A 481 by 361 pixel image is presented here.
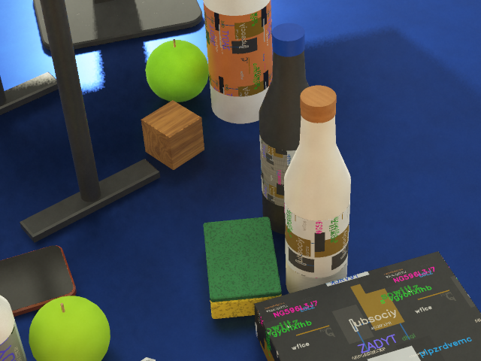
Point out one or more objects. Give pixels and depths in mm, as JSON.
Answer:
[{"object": "sponge", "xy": [240, 265], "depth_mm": 949}]

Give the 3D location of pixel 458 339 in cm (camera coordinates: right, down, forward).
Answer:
(19.0, 13.9, 85.2)

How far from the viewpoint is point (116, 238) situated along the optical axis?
3.374ft

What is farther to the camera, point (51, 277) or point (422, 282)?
point (51, 277)

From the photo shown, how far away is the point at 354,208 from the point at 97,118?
343mm

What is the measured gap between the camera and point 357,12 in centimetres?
133.6

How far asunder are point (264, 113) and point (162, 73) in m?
0.25

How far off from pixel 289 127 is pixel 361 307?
0.18 m

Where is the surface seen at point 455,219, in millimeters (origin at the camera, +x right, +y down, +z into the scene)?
(227, 42, 1027)

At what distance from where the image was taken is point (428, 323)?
867 mm

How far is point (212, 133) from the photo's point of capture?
1.15m

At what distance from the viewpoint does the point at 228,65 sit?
3.646 feet

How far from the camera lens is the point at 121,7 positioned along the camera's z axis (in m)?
1.35

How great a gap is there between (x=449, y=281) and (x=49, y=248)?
0.41 metres

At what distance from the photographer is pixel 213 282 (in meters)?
0.93

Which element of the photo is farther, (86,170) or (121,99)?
(121,99)

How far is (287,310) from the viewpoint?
886 mm

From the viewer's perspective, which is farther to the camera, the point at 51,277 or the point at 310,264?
the point at 51,277
